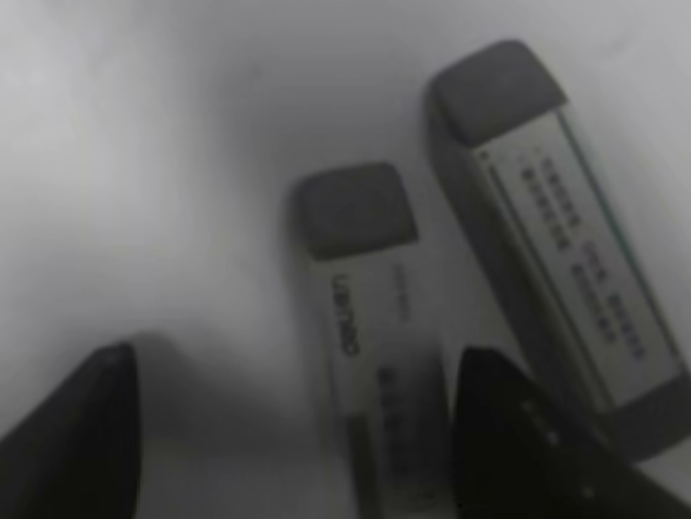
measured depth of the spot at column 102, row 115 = 0.114 m
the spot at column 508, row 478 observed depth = 0.100 m
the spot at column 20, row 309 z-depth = 0.120 m
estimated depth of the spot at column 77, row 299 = 0.121 m
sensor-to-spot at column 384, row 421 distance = 0.125 m
